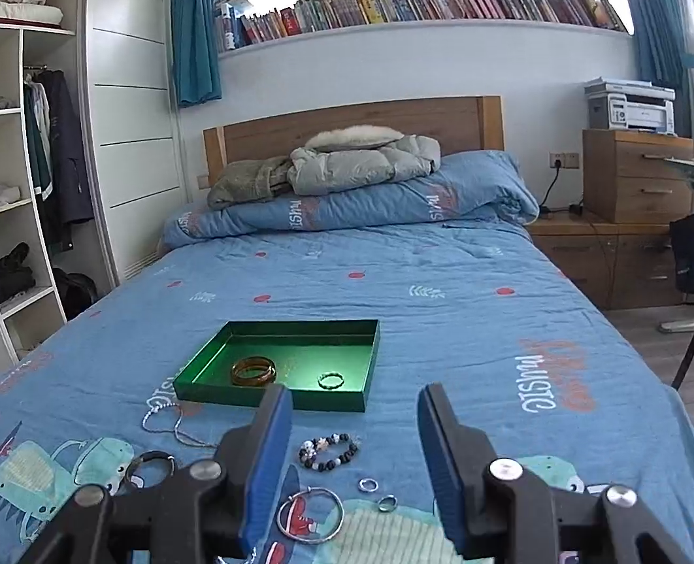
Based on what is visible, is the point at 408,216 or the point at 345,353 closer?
the point at 345,353

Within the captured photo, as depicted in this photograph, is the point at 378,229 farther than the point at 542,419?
Yes

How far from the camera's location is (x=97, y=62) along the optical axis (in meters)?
1.408

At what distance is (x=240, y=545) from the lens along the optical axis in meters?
0.061

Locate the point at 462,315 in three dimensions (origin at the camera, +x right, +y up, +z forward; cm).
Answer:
(23.0, -6.6, 77.8)

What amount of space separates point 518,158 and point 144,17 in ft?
7.207

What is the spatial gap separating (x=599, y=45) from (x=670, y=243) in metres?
1.107

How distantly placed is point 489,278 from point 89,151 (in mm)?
1716

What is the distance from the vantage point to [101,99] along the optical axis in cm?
148.6

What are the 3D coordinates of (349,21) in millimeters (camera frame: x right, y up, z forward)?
(5, 1365, 1789)

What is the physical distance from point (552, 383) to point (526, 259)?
64.2 cm

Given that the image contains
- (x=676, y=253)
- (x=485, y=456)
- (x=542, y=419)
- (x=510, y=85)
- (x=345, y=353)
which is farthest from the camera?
(x=510, y=85)

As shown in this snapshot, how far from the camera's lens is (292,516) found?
0.369 meters

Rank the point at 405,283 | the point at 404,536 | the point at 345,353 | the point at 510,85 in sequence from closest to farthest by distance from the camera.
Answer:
the point at 404,536
the point at 345,353
the point at 405,283
the point at 510,85

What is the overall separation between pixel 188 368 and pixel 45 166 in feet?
4.549

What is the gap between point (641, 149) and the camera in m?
1.368

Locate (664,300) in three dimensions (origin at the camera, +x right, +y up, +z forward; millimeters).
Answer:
(1596, -90, 1557)

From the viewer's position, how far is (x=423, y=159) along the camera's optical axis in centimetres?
156.1

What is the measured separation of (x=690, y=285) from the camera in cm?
123.3

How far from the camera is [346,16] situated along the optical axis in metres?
1.783

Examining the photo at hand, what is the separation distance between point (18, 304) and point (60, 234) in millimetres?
389

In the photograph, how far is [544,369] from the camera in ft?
1.821

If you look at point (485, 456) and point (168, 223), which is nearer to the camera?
point (485, 456)
